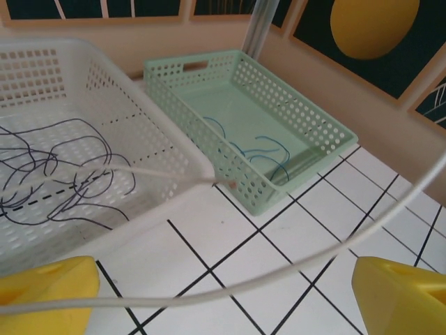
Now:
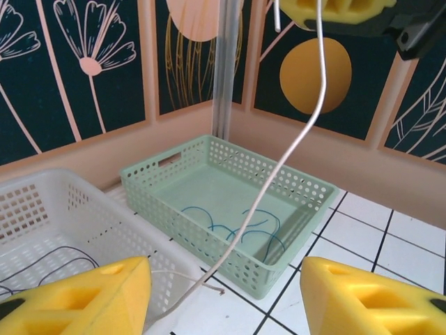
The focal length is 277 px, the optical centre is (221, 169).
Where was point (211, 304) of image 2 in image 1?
[210, 208]
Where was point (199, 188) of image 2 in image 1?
[218, 103]
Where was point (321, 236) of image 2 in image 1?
[324, 179]
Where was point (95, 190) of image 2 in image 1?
[120, 73]
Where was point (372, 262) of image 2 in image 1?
[365, 212]
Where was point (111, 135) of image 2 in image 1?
[139, 21]
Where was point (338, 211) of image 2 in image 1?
[346, 161]
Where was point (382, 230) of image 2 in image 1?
[383, 189]
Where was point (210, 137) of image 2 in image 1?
[241, 53]
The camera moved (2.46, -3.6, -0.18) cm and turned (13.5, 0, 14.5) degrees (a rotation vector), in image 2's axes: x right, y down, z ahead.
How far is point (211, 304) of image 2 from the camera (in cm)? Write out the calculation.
Same point in image 1: (210, 208)
Lens distortion: small
Corrected for the turn = (210, 208) rotated by (-13.5, 0, -14.5) degrees = (229, 279)
Disparity in y = 279 - 304 = -25 px
Pixels from centre = 279 - 169 = 110 px
Depth = (focal length * move down - pixels from centre * move ahead) / disparity = (277 * (-3.6) - 110 * (-0.18)) / (-25) = (-997.2 - (-19.8)) / (-25) = -977.4 / (-25) = 39.1 cm
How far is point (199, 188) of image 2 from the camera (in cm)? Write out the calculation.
Same point in image 1: (218, 103)
Lens distortion: small
Corrected for the turn = (218, 103) rotated by (-13.5, 0, -14.5) degrees = (210, 172)
Disparity in y = 172 - 188 = -16 px
Pixels from centre = 172 - 169 = 3 px
Depth = (focal length * move down - pixels from centre * move ahead) / disparity = (277 * (-3.6) - 3 * (-0.18)) / (-16) = (-997.2 - (-0.54)) / (-16) = -996.66 / (-16) = 62.3 cm
